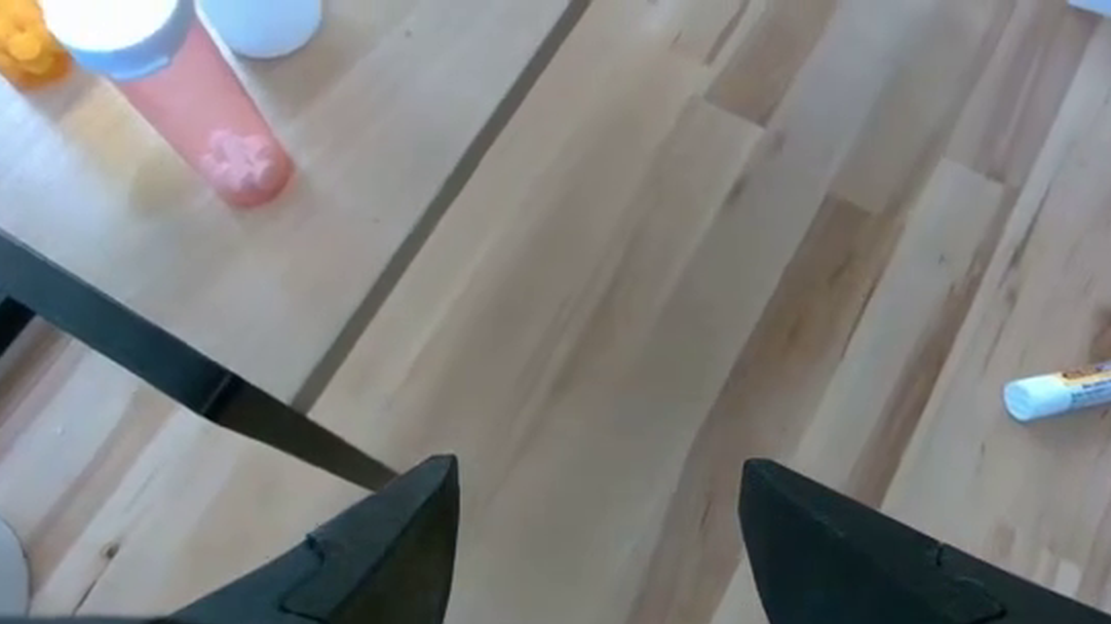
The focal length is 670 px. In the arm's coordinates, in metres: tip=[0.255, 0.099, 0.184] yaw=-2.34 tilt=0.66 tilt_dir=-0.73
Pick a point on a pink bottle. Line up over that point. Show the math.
Pink bottle: at (134, 40)
Spot straight below the gripper: (590, 552)
Offset right in the picture ≈ -0.091 m
Offset up in the picture ≈ 0.085 m
Picture right, in the arm's axes = (cos(yaw), sin(yaw)) = (cos(-2.34), sin(-2.34)) = (-0.696, -0.718)
Picture up, in the arm's axes = (-sin(yaw), cos(yaw)) = (0.718, -0.696)
Move = offset right × picture right + offset up × picture up = -0.091 × (-0.696, -0.718) + 0.085 × (0.718, -0.696) = (0.124, 0.006) m
Target = tip + move = (0.255, 0.099) + (0.124, 0.006) = (0.379, 0.105) m
Distance to move = √(0.124² + 0.006²) = 0.124 m
Lined up before moving (within 0.02 m)? 0.124 ≥ 0.02, so no
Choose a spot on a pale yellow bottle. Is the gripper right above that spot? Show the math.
Pale yellow bottle: at (11, 50)
Spot straight below the gripper: (590, 552)
Offset right in the picture ≈ -0.168 m
Offset up in the picture ≈ 0.131 m
Picture right, in the arm's axes = (cos(yaw), sin(yaw)) = (cos(-2.34), sin(-2.34)) = (-0.696, -0.718)
Picture up, in the arm's axes = (-sin(yaw), cos(yaw)) = (0.718, -0.696)
Move = offset right × picture right + offset up × picture up = -0.168 × (-0.696, -0.718) + 0.131 × (0.718, -0.696) = (0.211, 0.029) m
Target = tip + move = (0.255, 0.099) + (0.211, 0.029) = (0.466, 0.128) m
Distance to move = √(0.211² + 0.029²) = 0.213 m
Lined up (within 0.02 m)? 0.213 ≥ 0.02, so no
